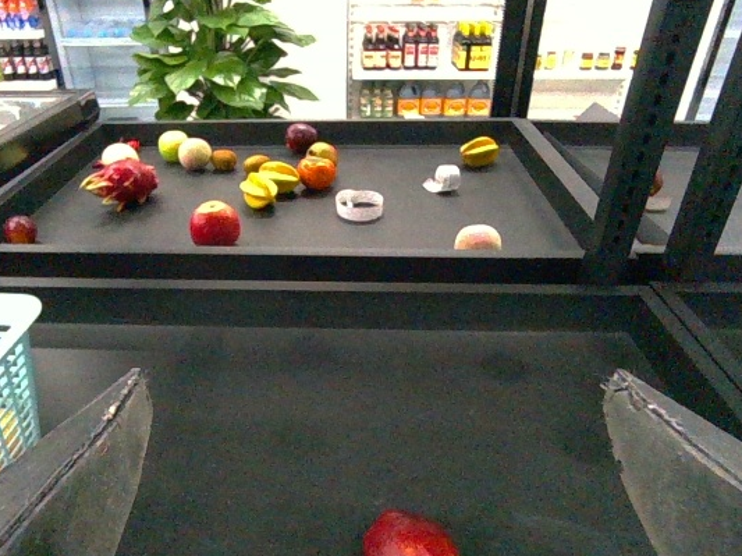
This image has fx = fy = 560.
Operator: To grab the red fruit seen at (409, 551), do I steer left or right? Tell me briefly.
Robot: The red fruit seen at (409, 551)? right.
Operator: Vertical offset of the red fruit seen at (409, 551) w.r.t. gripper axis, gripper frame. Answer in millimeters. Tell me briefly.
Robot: Estimate: 384 millimeters down.
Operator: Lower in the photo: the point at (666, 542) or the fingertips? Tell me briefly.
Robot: The point at (666, 542) is lower in the photo.
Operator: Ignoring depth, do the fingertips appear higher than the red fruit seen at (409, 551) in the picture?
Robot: Yes.
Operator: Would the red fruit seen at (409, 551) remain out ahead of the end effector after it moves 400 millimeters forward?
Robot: no
